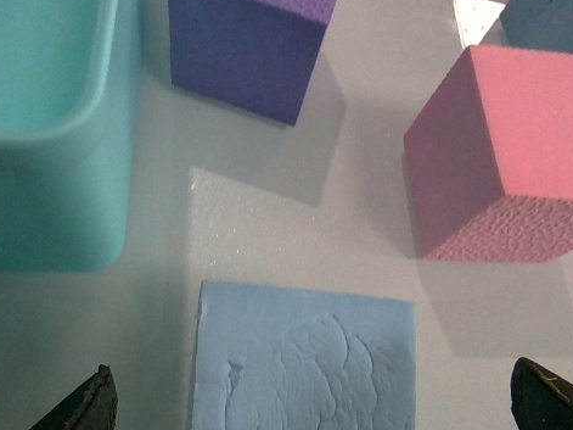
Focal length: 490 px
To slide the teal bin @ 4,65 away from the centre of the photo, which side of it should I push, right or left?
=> right
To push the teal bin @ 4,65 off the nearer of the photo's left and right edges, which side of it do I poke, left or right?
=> right
